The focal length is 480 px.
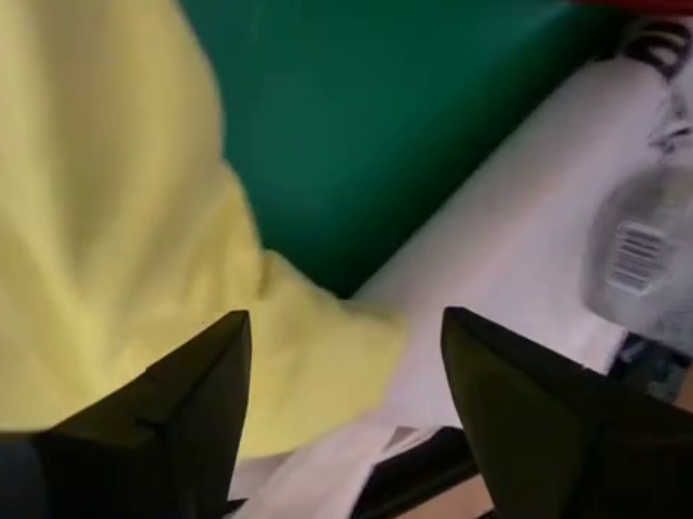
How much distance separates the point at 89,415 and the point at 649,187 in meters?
0.246

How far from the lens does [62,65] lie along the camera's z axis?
0.348ft

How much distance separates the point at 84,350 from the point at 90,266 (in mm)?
26

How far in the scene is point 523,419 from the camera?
0.077 meters

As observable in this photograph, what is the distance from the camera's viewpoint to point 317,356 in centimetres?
14.8

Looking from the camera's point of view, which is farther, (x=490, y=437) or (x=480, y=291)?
(x=480, y=291)

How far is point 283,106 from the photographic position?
0.145 metres

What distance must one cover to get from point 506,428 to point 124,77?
11.6cm

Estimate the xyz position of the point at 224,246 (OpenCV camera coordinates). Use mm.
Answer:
(-37, -4, 140)

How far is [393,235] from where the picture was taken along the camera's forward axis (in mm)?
192

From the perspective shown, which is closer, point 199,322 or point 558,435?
point 558,435

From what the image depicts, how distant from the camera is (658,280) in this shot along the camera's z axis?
0.719ft

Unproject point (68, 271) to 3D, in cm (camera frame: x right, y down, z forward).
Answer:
(-7.5, 0.3, 12.1)

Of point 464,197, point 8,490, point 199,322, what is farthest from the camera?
point 464,197

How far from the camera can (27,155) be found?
10.8 cm

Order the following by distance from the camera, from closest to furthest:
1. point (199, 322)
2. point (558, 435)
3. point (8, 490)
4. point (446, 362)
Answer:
point (8, 490) < point (558, 435) < point (446, 362) < point (199, 322)

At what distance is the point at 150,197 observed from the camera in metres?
0.126

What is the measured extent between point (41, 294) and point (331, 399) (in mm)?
93

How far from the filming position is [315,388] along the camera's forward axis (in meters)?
0.151

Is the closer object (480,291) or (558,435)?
(558,435)

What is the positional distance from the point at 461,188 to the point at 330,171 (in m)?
0.053

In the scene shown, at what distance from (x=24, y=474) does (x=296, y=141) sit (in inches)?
5.21

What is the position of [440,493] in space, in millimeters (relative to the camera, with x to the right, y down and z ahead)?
(56, 142, 295)
